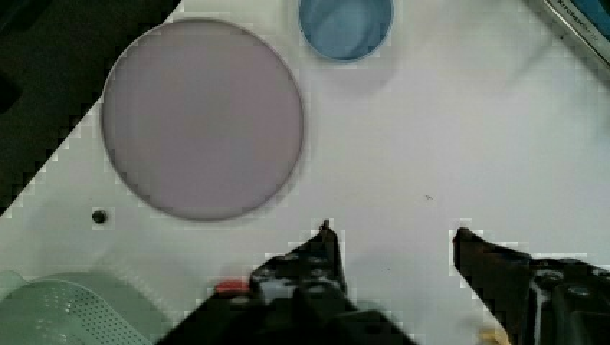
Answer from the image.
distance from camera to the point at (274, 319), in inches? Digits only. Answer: 4.1
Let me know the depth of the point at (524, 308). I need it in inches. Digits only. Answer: 5.1
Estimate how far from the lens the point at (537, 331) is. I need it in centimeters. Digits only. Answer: 12.2
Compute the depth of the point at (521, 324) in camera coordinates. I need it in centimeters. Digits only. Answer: 13.0
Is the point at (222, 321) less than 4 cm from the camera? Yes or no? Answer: No.
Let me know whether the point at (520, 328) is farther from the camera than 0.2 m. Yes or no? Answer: No.
